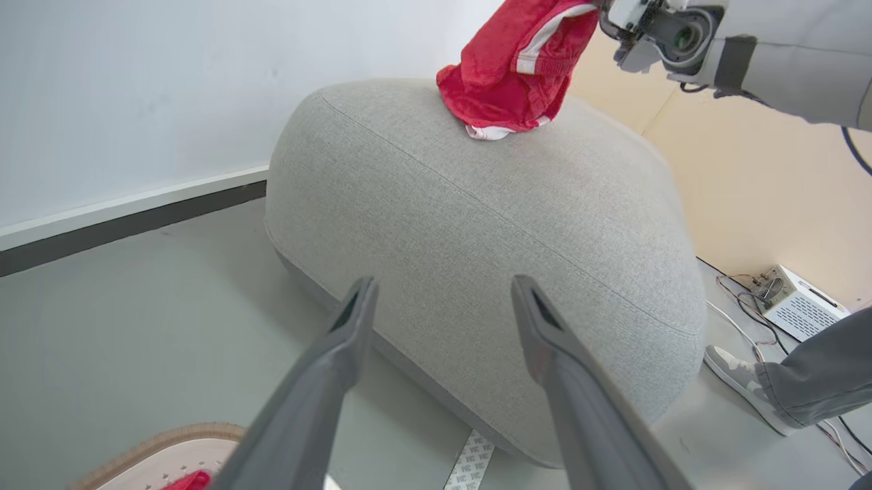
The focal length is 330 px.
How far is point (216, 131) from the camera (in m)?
0.539
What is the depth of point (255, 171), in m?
0.647
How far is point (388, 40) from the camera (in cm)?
73.0
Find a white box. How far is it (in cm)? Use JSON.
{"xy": [801, 309], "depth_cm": 115.4}
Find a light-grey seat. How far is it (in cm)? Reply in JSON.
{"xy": [477, 225], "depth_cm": 32.7}
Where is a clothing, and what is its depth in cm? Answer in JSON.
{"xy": [511, 75], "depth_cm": 36.2}
